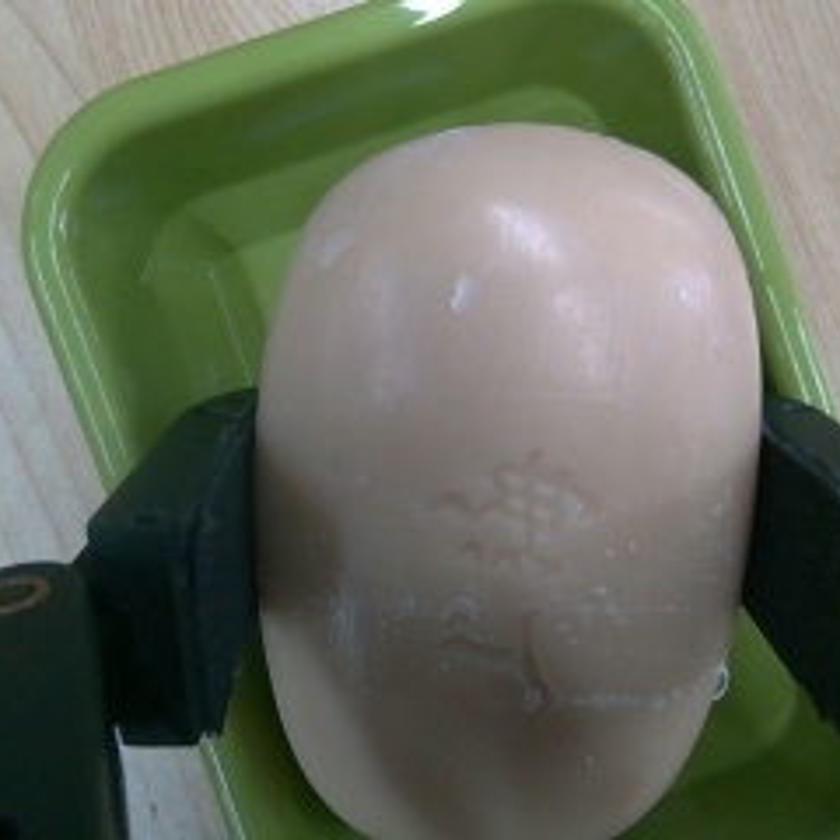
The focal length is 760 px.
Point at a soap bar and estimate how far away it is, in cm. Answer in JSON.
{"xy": [509, 418], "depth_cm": 7.4}
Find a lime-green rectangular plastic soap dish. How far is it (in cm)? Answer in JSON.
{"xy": [190, 166], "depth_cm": 10.4}
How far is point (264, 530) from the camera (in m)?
0.087
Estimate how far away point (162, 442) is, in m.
0.092
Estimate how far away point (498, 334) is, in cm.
7.3
